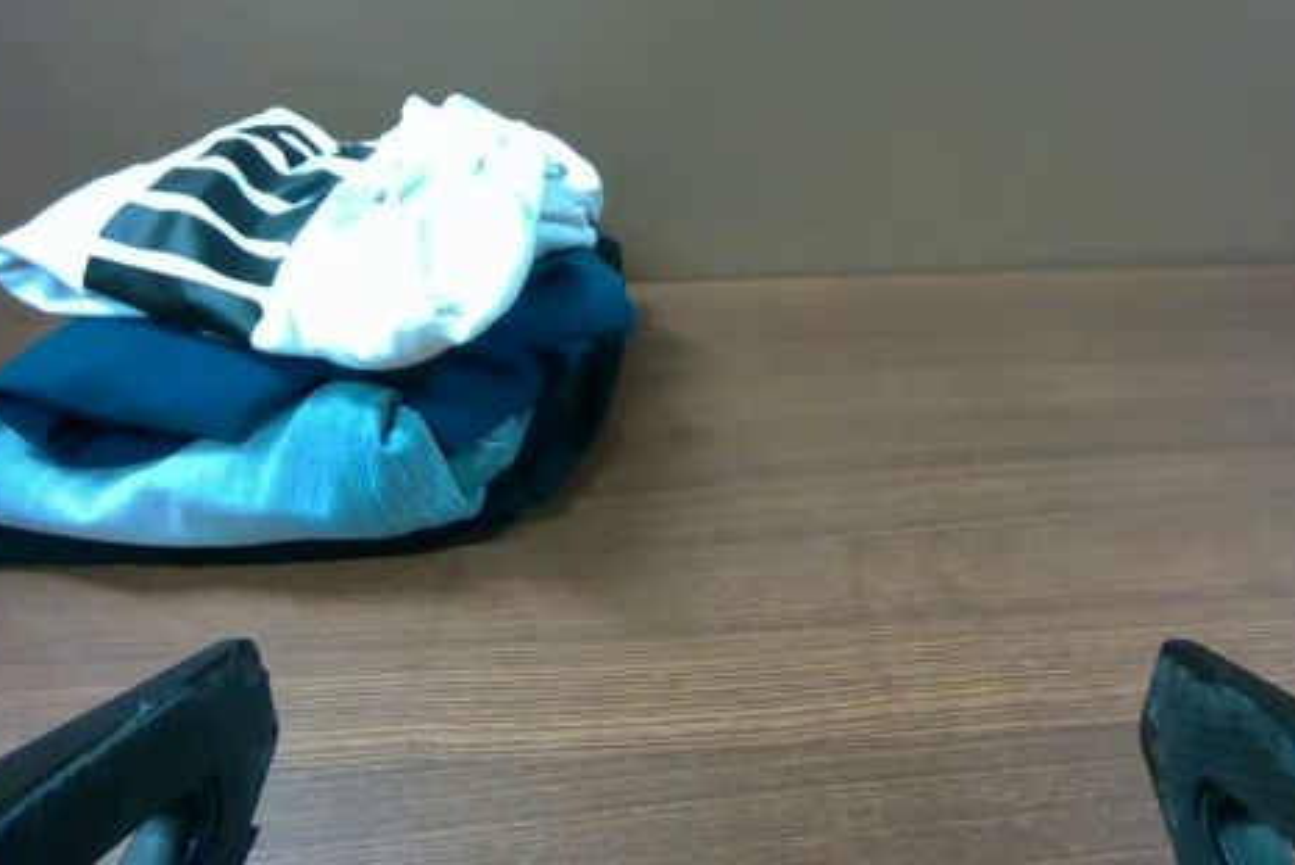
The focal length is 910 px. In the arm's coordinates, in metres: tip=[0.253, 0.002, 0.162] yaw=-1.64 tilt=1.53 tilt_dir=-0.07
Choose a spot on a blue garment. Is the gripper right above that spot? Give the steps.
Blue garment: at (123, 387)
Going straight down, the gripper lands: below the picture
Offset right in the picture ~ -0.227 m
Offset up in the picture ~ 0.232 m
Picture right, in the arm's axes = (cos(yaw), sin(yaw)) = (cos(-1.64), sin(-1.64)) = (-0.069, -0.998)
Picture up, in the arm's axes = (-sin(yaw), cos(yaw)) = (0.998, -0.069)
Move = offset right * picture right + offset up * picture up = -0.227 * (-0.069, -0.998) + 0.232 * (0.998, -0.069) = (0.247, 0.211) m
Goal = tip + move = (0.253, 0.002) + (0.247, 0.211) = (0.500, 0.213) m
Distance to move = sqrt(0.247**2 + 0.211**2) = 0.325 m
Lined up (within 0.02 m)? 0.325 >= 0.02, so no
